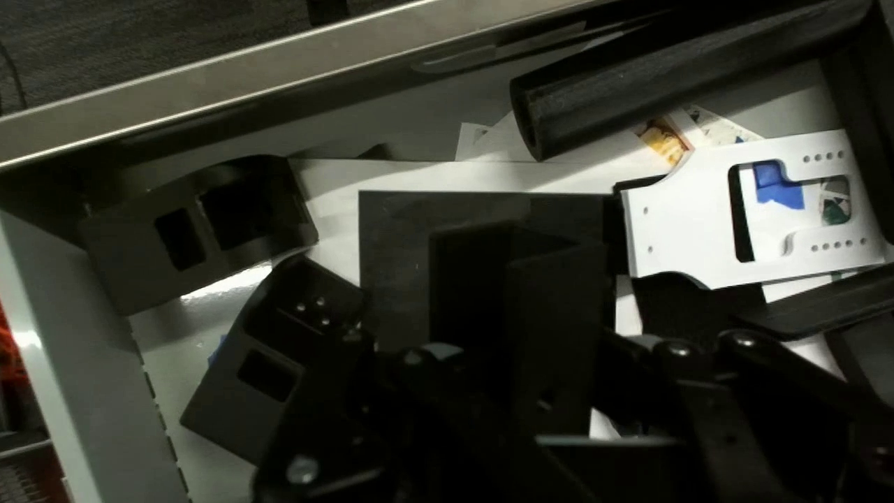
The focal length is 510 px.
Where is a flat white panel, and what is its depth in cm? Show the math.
Position in the image: (677, 231)
Endpoints: (746, 141), (764, 284)
Apparent size = √((764 - 746)² + (284 - 141)²) = 144 px
Actual size ≈ 7.2 cm
Distance from the camera = focal length · actual size / apparent size = 510 · 7.2 / 144 = 25.5 cm
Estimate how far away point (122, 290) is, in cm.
22.3
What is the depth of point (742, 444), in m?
0.087
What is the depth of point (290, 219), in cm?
25.1
